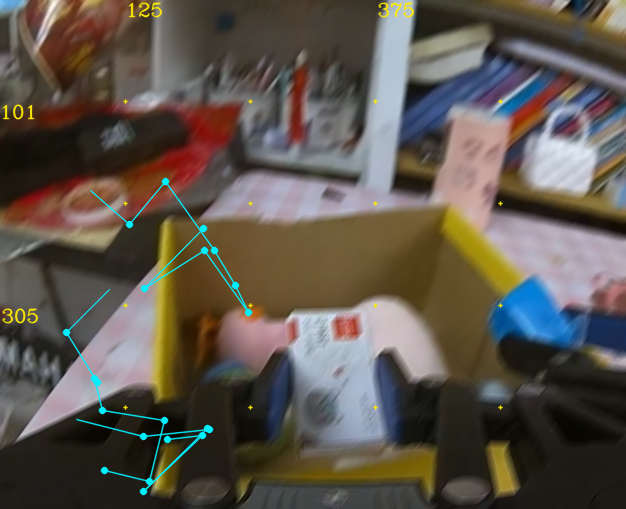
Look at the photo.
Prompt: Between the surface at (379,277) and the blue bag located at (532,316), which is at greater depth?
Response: surface at (379,277)

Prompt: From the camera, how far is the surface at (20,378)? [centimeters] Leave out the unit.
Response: 88.7

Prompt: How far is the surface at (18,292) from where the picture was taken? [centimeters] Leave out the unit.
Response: 106.1

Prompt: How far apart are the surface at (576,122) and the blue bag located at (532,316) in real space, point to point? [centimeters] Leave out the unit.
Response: 59.3

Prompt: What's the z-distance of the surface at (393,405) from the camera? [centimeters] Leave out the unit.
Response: 10.6

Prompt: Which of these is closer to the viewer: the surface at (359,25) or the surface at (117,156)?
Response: surface at (117,156)

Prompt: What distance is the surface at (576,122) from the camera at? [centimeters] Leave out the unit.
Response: 60.8

